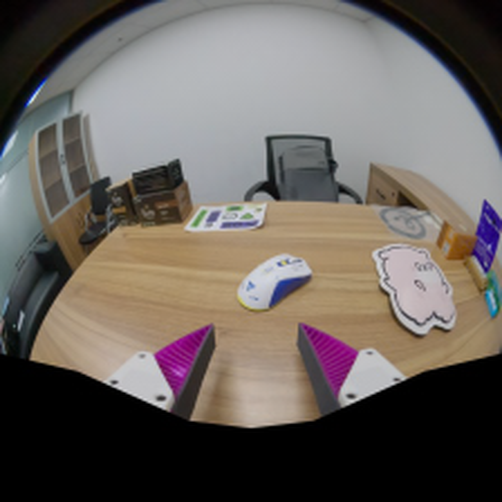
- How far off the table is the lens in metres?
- About 0.231 metres
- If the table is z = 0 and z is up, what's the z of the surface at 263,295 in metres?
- About 0.020 metres
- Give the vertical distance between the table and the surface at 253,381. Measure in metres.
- About 0.000 metres
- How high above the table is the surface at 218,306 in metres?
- About 0.000 metres
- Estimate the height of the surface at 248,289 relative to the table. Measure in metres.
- About 0.022 metres
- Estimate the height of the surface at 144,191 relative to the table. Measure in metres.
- About 0.108 metres
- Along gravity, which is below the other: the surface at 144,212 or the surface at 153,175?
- The surface at 144,212
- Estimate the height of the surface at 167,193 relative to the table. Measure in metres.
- About 0.092 metres
